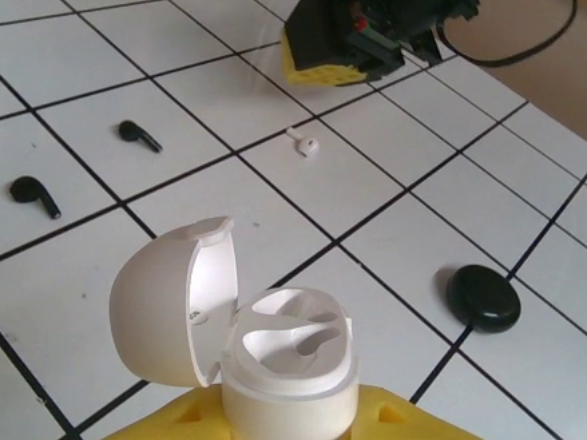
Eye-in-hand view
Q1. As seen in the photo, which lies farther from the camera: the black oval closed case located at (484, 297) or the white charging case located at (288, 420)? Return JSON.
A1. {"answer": "black oval closed case"}

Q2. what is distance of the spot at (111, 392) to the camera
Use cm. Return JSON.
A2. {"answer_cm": 24.1}

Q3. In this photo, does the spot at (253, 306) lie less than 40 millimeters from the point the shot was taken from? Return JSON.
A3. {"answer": false}

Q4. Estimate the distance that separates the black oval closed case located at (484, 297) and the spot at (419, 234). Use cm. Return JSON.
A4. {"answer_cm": 7.0}

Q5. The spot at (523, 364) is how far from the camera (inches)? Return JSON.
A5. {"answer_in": 13.3}

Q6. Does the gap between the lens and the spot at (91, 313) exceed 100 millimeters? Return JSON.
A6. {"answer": true}

